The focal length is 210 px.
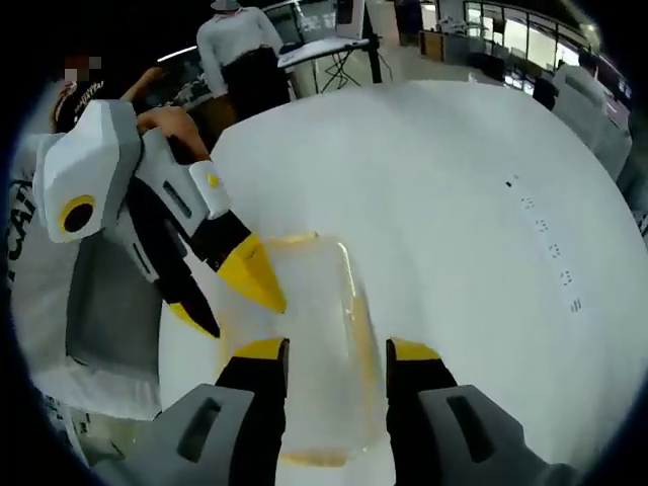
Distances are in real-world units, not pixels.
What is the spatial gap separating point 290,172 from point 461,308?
31.8 cm

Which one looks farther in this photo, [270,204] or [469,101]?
[469,101]

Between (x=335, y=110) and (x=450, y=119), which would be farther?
(x=335, y=110)

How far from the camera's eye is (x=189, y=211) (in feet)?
0.29

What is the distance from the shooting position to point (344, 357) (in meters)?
0.19

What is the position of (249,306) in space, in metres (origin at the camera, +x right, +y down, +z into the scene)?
(-0.099, 0.071, 0.236)

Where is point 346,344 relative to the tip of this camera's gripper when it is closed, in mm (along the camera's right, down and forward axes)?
(2, 40, 66)

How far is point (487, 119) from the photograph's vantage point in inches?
13.23

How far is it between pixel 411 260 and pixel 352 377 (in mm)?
135

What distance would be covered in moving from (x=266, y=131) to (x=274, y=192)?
25.5 centimetres

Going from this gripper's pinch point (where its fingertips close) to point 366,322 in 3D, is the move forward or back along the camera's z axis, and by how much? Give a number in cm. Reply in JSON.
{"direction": "forward", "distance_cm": 7.3}

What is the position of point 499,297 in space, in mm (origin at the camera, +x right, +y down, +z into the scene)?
(181, 55, 176)

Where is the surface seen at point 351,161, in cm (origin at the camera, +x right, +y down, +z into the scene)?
(3.1, -13.6, 32.3)

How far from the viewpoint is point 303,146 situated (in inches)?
14.92

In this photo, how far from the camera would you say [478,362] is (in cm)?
15.1

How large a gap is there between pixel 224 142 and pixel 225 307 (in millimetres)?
489

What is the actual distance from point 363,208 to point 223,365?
0.27m

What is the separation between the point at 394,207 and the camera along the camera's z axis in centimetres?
26.2

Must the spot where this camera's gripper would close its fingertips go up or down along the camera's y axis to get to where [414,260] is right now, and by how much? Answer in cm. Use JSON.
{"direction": "up", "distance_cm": 4.0}

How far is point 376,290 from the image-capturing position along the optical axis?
21.6 centimetres

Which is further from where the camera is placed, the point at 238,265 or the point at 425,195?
the point at 425,195

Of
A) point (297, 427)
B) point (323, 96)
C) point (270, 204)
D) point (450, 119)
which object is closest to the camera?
point (297, 427)

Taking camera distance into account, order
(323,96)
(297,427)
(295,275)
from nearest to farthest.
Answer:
1. (297,427)
2. (295,275)
3. (323,96)

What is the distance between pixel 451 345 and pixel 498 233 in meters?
0.15

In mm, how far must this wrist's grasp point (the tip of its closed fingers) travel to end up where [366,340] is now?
76

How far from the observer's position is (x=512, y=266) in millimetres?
186

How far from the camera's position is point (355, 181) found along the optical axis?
29.8 centimetres
